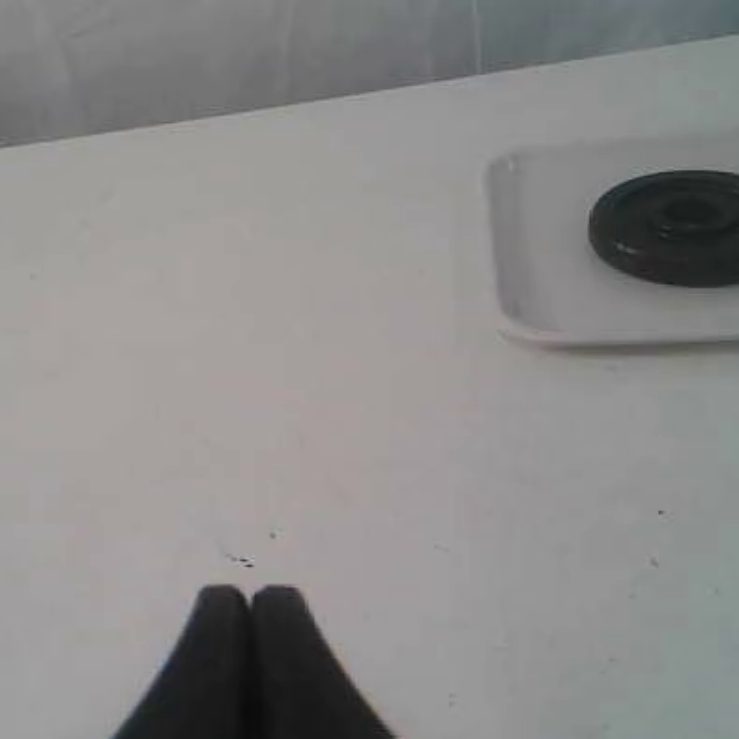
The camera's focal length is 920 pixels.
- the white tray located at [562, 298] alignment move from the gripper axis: 150 millimetres right and 32 millimetres down
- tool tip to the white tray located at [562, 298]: 356 millimetres
